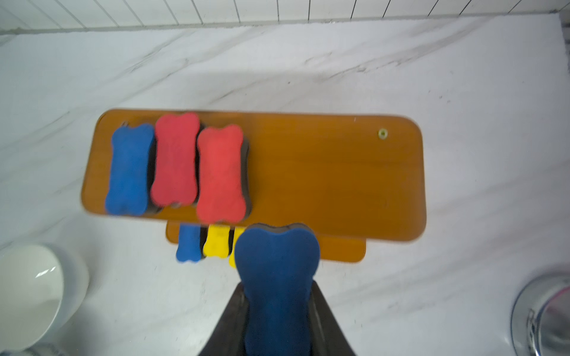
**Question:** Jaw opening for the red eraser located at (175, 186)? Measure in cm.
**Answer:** 3.2 centimeters

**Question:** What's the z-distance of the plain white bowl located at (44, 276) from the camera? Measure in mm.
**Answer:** 281 millimeters

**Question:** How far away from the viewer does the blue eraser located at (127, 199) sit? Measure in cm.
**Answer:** 15.6 centimeters

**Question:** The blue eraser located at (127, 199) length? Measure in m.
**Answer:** 0.068 meters

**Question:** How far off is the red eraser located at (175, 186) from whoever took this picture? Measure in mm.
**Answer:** 155 millimeters

